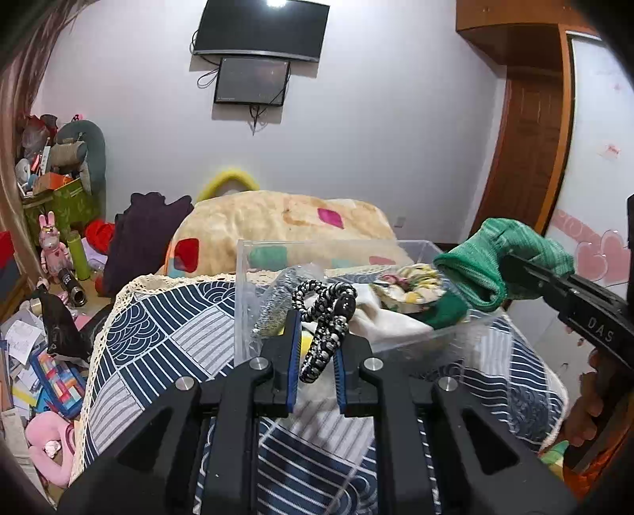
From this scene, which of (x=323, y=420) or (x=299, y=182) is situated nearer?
(x=323, y=420)

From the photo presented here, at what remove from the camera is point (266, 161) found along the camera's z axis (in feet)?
4.562

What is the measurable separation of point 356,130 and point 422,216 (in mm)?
952

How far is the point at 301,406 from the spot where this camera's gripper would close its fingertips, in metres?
0.105

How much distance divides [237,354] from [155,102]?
1564 mm

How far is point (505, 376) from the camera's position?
0.198 metres

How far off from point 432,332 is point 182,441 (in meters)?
0.177

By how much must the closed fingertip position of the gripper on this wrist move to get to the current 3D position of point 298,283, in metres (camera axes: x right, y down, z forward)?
(-0.017, -0.010, 0.093)

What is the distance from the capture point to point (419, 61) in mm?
1209

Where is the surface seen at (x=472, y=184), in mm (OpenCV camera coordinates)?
(1459, -676, 1901)

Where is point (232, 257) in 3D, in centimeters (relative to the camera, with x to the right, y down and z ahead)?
(-21.1, 0.3, 57.9)

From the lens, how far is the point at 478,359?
0.226 m

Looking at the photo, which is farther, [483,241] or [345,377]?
[483,241]

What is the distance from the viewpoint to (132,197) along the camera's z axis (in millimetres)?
628

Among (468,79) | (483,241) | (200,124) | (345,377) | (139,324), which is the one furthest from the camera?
(468,79)

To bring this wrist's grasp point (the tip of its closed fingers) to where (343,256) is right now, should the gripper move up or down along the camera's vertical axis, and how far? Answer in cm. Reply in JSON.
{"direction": "up", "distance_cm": 3.5}

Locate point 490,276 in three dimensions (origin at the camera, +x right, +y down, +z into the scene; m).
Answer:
(0.126, 0.015, 0.146)

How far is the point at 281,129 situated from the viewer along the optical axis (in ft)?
4.288

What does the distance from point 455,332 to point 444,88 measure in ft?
6.508

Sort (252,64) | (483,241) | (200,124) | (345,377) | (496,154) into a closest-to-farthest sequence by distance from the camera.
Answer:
(345,377) < (483,241) < (252,64) < (200,124) < (496,154)

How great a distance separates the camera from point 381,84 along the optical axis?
1.273 meters

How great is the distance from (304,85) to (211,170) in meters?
0.760

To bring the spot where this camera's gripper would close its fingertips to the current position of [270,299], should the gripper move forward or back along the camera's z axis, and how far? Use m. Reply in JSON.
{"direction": "forward", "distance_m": 0.088}

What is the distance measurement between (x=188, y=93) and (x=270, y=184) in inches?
31.58

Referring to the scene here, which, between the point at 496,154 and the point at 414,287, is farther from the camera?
the point at 496,154

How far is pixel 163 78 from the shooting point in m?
0.913

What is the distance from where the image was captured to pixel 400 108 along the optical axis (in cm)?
138.9
